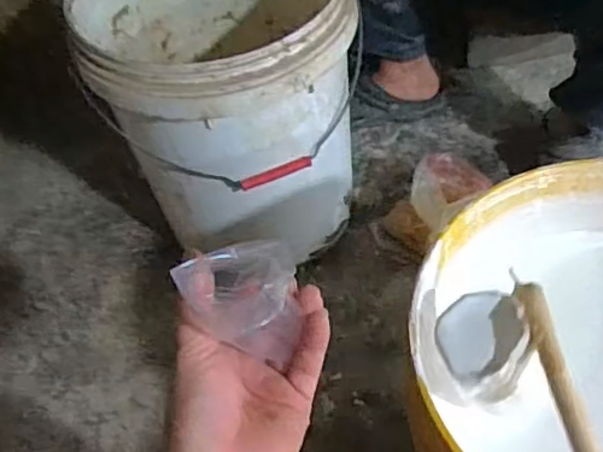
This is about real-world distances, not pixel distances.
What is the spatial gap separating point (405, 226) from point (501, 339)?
1.758ft

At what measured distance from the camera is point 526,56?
1.20 meters

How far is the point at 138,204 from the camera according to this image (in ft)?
3.68

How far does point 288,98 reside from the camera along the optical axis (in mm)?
756

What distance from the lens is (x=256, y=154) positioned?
2.580ft

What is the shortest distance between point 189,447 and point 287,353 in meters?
0.08

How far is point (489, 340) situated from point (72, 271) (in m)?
0.74

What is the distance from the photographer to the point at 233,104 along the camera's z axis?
0.73 m

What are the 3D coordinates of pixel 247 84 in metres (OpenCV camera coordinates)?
(-0.050, -0.138, 0.713)

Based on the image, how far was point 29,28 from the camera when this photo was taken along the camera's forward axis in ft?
3.83

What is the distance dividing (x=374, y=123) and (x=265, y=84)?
49.0 cm

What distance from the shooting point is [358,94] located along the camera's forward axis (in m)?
1.10

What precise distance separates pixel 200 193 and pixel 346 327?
0.26m

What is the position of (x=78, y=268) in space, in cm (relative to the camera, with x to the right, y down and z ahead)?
(-31.5, 6.3, 104.5)

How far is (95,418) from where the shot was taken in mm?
882

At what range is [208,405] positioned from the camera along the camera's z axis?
0.35 meters

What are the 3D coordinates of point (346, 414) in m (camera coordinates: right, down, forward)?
(0.057, 0.228, 0.837)
